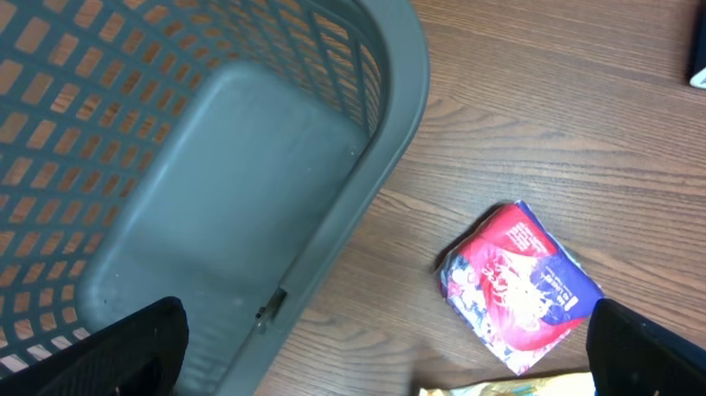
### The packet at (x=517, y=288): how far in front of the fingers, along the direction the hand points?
0.223 m or so.

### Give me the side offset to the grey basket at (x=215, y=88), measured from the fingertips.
Just about 0.197 m to the left.

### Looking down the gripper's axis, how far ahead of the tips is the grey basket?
It's 0.388 m.

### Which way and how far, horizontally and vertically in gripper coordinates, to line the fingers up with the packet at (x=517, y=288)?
Shift 0.135 m to the right and 0.186 m down.

